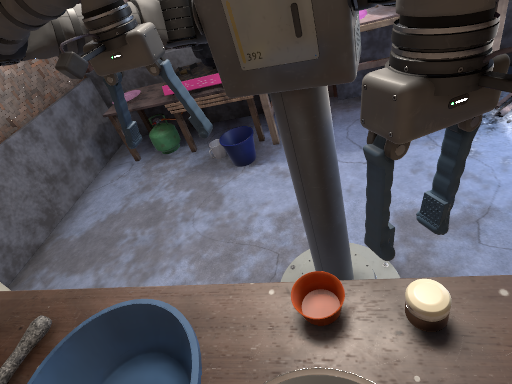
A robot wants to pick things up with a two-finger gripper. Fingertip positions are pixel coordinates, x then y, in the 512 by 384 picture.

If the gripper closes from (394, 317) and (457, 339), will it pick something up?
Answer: No

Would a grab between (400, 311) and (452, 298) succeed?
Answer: Yes

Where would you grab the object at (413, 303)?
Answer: [[397, 298], [458, 313]]

